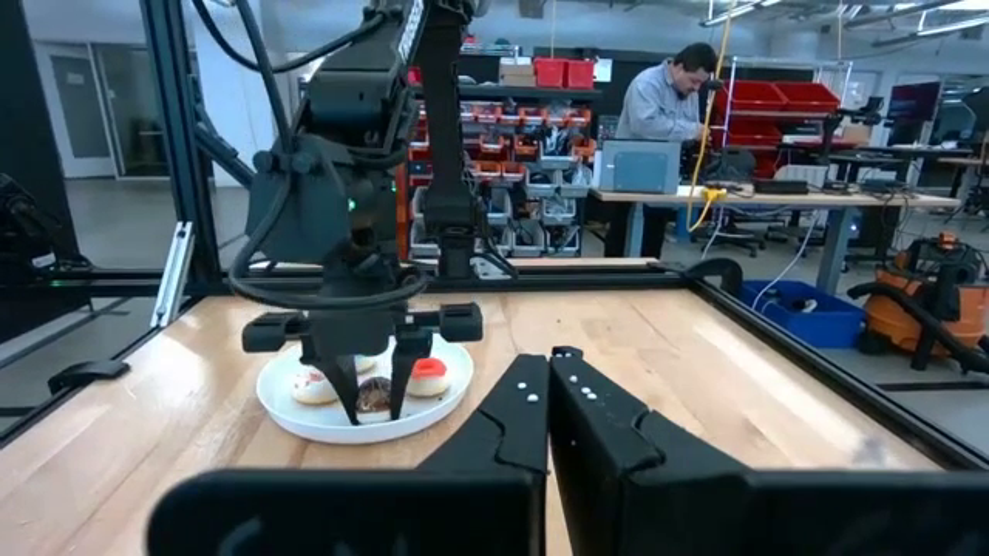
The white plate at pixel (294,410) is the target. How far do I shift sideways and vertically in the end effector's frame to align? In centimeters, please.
18.0 centimeters left and 19.0 centimeters down.
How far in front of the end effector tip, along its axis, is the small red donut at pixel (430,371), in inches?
Around 11.8 inches.
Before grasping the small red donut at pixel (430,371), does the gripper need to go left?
Yes.
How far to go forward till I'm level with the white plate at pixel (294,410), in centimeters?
Around 25.3 centimeters.
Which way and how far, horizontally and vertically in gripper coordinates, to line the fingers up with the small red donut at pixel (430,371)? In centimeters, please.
7.2 centimeters left and 18.2 centimeters down.
